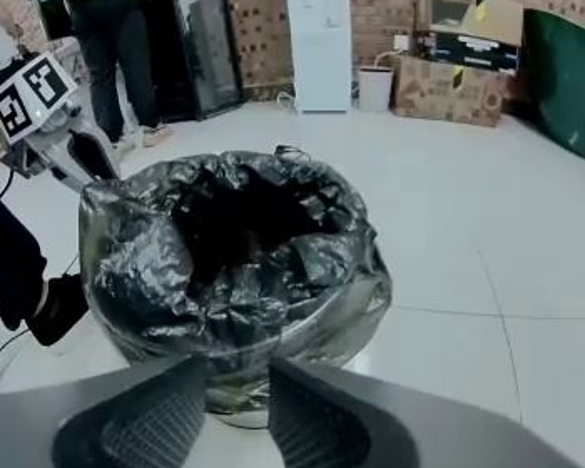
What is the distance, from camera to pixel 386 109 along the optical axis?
1399 millimetres

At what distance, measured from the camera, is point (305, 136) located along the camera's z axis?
3.804 ft

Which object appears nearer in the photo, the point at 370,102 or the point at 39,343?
the point at 39,343

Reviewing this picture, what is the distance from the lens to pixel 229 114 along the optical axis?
5.075 ft

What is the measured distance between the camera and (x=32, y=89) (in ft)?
0.506

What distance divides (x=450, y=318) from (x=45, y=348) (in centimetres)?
85.0

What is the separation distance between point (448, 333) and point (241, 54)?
6.408ft

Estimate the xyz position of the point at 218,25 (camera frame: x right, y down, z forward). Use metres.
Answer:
(-0.415, -1.343, 1.294)

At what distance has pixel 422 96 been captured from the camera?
1.242m

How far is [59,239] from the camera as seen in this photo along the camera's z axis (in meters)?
0.657

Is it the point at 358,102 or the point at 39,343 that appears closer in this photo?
the point at 39,343

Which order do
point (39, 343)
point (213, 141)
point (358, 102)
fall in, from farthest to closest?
point (358, 102)
point (213, 141)
point (39, 343)

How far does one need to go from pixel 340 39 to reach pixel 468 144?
80.2cm

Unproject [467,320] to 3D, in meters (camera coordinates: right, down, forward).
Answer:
(0.353, 0.166, 0.457)

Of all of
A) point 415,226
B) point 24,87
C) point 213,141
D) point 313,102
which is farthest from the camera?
point 313,102

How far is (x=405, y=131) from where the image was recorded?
3.844 ft

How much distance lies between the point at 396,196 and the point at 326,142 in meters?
0.457

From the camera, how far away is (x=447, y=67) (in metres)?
1.119

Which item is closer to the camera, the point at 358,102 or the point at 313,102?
the point at 313,102

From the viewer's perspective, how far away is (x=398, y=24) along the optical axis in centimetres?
130.5

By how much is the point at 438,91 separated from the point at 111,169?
1.551 meters

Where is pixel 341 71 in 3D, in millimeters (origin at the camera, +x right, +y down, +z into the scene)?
(290, -860, 1227)

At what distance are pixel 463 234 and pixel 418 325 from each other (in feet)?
1.070
